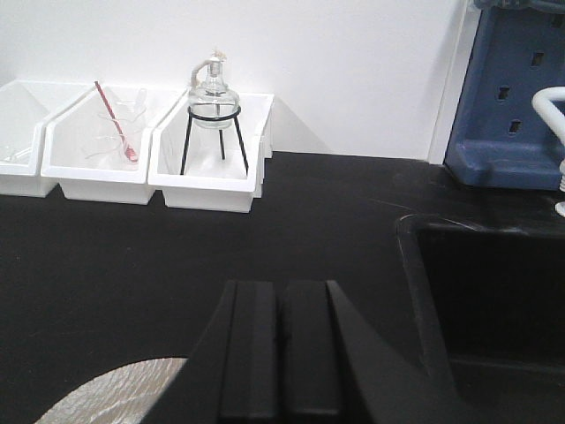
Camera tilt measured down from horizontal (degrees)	35
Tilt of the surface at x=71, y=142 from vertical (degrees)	12
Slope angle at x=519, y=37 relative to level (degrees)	88
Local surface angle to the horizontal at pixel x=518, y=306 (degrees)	88
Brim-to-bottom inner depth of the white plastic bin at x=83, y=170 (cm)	10.3
